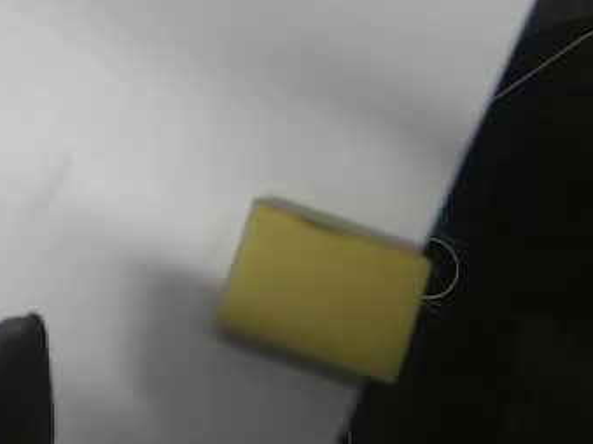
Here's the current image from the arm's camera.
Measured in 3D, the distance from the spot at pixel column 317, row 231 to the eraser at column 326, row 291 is 1.0 cm.
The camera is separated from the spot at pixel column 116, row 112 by 15.1 cm.
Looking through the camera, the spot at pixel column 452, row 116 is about 15.2 cm away.
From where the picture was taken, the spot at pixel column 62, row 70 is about 15.0 cm away.
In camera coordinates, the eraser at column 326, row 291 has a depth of 14.3 cm.
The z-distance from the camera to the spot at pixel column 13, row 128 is 15.0 cm.
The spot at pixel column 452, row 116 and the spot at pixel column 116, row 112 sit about 6.0 cm from each other.
